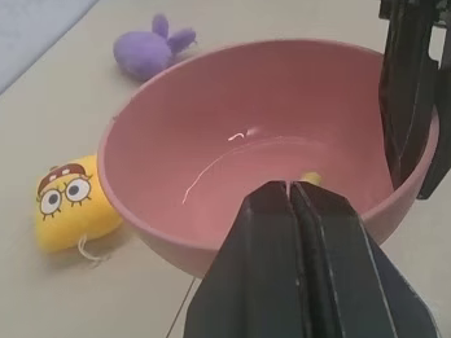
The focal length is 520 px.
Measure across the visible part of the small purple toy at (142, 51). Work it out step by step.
True span ≈ 9.0 cm
Edges: (119, 66), (182, 28)
Apparent span = sqrt((182 - 119)^2 + (66 - 28)^2) = 74 px
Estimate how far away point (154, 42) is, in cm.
58.1
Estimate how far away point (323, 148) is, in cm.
22.8
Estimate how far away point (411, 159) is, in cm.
18.1
